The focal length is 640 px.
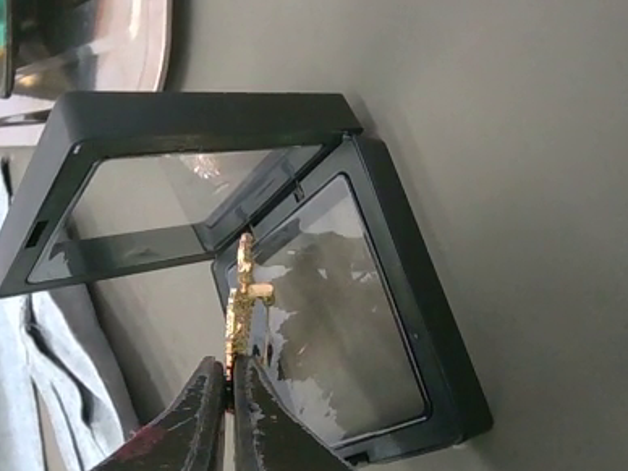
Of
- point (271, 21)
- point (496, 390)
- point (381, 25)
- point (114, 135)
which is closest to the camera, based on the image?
point (114, 135)

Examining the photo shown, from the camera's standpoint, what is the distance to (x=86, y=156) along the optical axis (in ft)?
0.344

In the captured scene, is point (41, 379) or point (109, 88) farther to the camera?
point (41, 379)

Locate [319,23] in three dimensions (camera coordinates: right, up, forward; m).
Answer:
(0.001, 0.053, 0.164)

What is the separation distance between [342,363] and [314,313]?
1.5cm

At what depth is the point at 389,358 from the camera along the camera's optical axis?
0.139 meters

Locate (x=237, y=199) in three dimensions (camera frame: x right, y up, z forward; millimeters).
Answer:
(-21, 9, 172)

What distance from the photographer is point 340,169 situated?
5.78 inches

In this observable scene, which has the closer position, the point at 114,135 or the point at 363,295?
the point at 114,135

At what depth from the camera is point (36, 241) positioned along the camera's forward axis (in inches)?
5.03

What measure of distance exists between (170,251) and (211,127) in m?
0.064

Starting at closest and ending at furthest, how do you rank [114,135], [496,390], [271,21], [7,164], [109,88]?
[114,135]
[496,390]
[271,21]
[109,88]
[7,164]

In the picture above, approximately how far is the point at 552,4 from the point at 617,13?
0.039 feet

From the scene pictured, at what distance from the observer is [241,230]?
6.92 inches

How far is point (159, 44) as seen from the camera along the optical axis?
20.9 cm

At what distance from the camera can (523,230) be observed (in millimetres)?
122

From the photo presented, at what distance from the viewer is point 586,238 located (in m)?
0.114

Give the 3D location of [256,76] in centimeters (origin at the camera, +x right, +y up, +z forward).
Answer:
(-1.7, 4.5, 18.6)

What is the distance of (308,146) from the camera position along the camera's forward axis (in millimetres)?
144

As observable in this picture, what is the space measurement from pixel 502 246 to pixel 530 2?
4.5 centimetres

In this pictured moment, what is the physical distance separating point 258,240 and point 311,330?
0.097 ft

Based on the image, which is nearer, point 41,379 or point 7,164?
point 41,379

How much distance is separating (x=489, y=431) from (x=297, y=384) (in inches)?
2.07
